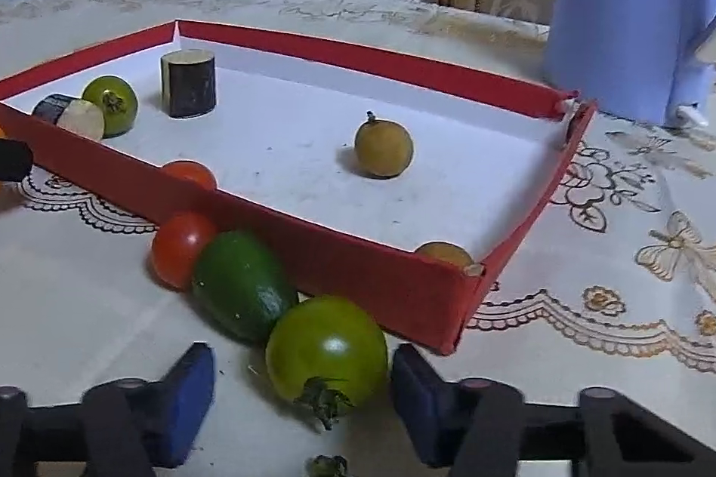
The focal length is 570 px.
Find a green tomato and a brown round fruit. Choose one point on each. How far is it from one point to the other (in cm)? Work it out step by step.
Green tomato: pixel (109, 94), depth ≈ 29.7 cm
Brown round fruit: pixel (382, 142), depth ≈ 26.3 cm
Offset in the image plane ≈ 14.9 cm
Depth offset = 29.7 - 26.3 = 3.4 cm
Distance = sqrt(offset in the image plane^2 + depth offset^2) = sqrt(14.9^2 + 3.4^2) = 15.3 cm
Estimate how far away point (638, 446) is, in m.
0.071
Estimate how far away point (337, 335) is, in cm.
14.7
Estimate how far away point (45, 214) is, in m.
0.248
